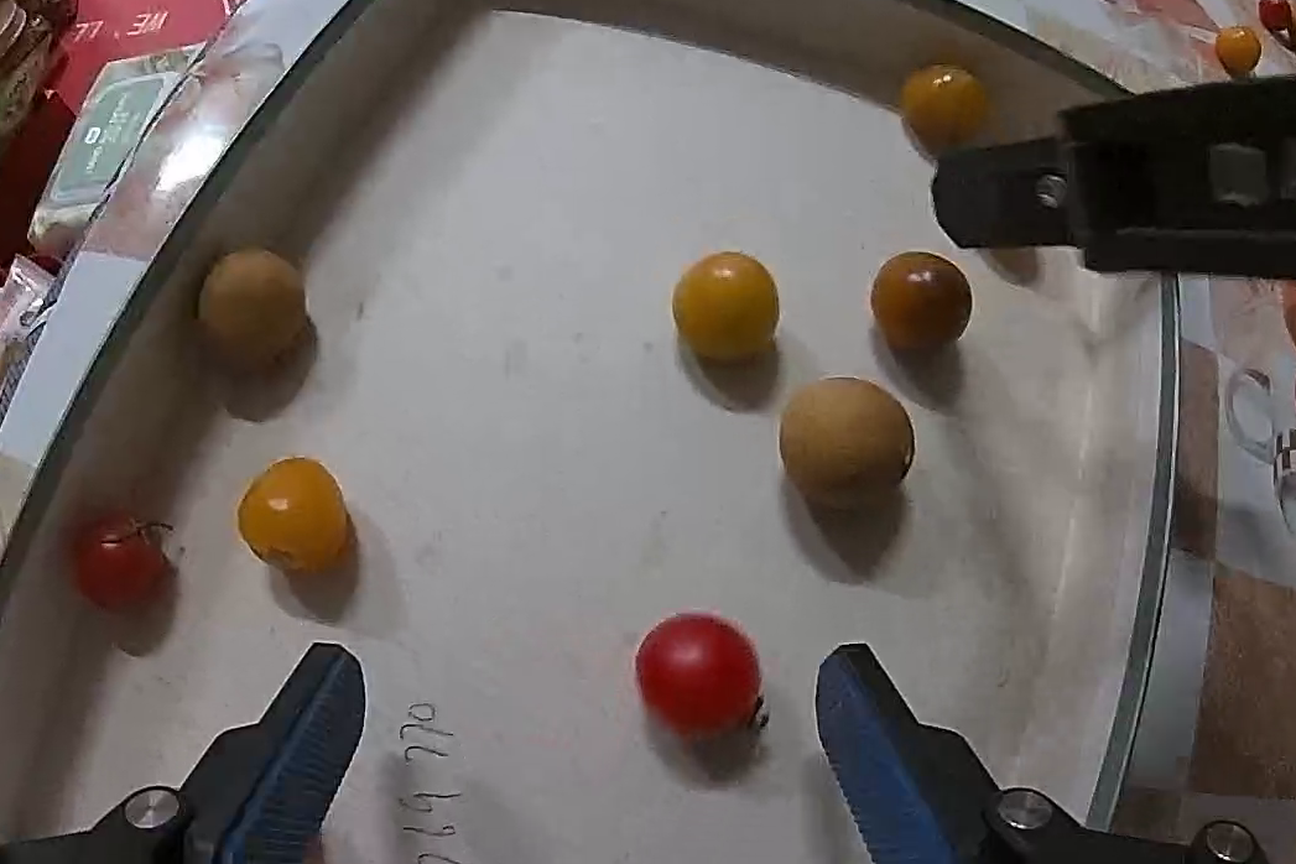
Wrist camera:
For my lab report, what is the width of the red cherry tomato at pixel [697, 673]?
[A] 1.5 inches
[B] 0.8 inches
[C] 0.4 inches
B
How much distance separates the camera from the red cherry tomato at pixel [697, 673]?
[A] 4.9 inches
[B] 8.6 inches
A
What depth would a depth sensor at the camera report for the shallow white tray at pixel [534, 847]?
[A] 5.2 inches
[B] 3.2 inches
A
